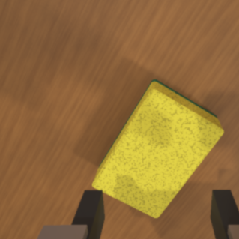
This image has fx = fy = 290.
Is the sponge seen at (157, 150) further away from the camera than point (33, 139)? No.
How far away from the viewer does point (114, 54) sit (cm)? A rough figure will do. 22cm.
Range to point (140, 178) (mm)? 227mm.
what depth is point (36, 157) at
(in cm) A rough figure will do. 27cm.
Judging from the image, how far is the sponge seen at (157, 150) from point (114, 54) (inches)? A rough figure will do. 3in.
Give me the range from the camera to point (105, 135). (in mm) 253mm.
